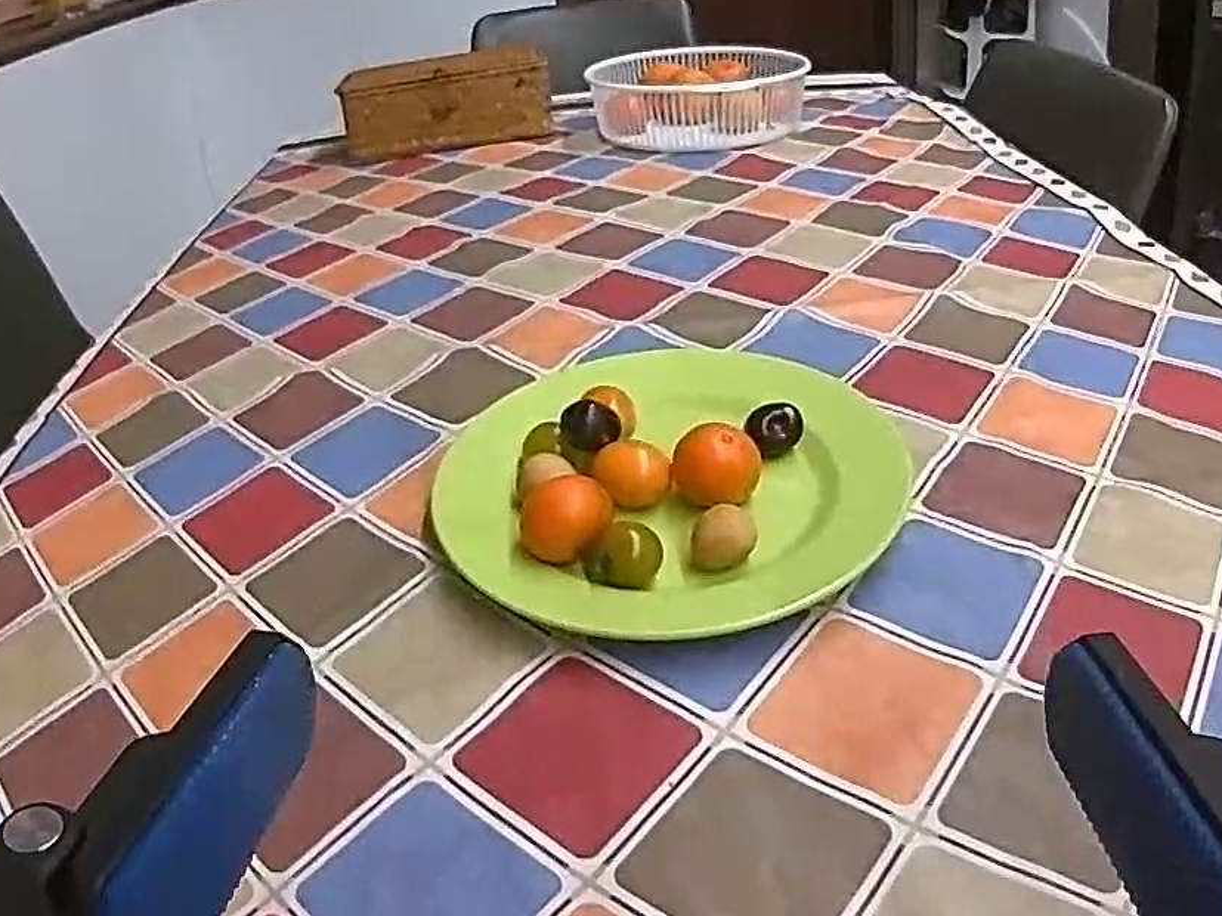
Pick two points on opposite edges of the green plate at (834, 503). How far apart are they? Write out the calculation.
Actual size ≈ 21.8 cm
Edges: (432, 494), (909, 494)
Apparent size = 909 − 432 = 477 px
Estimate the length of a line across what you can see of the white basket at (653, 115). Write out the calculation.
Actual size ≈ 23.0 cm
Edges: (594, 103), (802, 94)
Apparent size = √((802 − 594)² + (103 − 94)²) = 208 px
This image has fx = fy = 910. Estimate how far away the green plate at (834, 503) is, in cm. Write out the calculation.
Depth = focal length × actual size / apparent size = 910 × 21.8 / 477 = 41.6 cm
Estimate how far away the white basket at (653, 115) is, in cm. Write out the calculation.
Depth = focal length × actual size / apparent size = 910 × 23.0 / 208 = 100.6 cm
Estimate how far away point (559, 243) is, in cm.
73.7
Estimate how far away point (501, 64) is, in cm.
102.1
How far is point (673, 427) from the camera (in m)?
0.475
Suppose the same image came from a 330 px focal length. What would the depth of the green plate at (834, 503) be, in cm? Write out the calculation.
Depth = focal length × actual size / apparent size = 330 × 21.8 / 477 = 15.1 cm
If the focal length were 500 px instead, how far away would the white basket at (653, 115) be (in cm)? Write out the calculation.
Depth = focal length × actual size / apparent size = 500 × 23.0 / 208 = 55.3 cm
